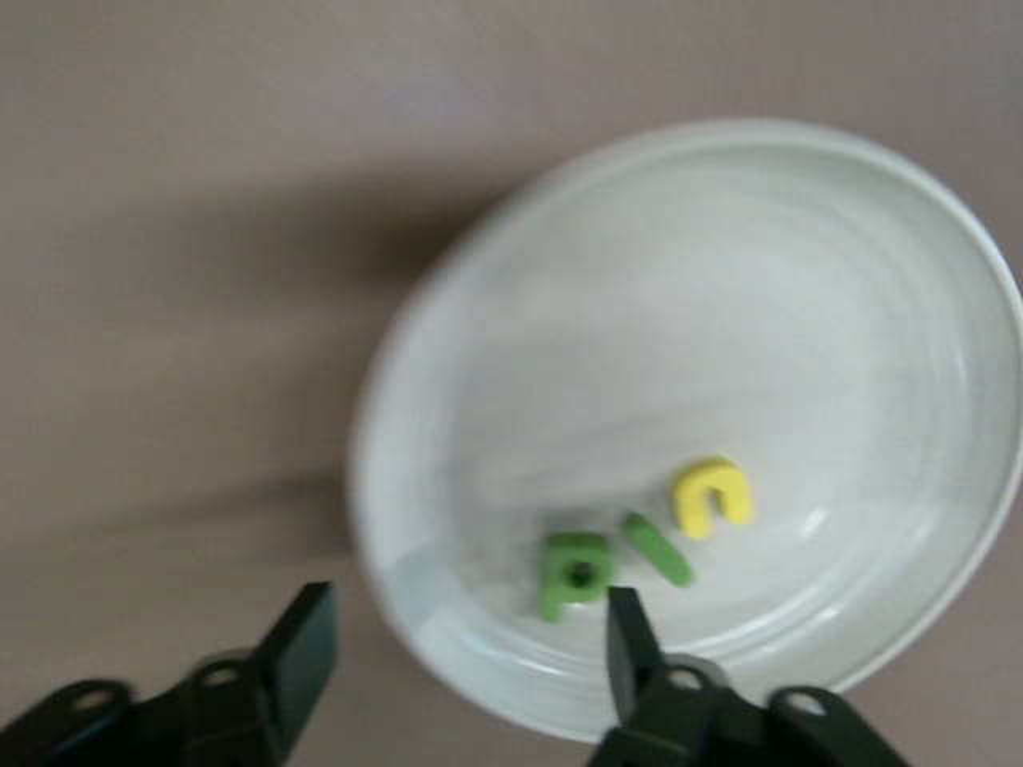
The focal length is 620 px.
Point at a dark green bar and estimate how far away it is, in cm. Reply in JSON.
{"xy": [659, 552], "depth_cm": 20.2}
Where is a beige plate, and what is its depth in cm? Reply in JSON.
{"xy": [481, 368], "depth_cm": 18.0}
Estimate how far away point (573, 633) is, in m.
0.215
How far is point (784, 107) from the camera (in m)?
0.168
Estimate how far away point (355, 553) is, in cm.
20.4
